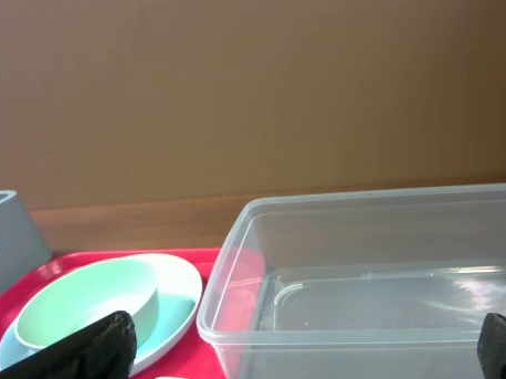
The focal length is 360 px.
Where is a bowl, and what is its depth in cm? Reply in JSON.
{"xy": [113, 285], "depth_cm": 37.7}
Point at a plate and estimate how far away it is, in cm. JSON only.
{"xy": [176, 272], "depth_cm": 40.0}
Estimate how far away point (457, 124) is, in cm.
57.0
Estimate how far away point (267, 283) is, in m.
0.380
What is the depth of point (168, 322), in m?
0.344
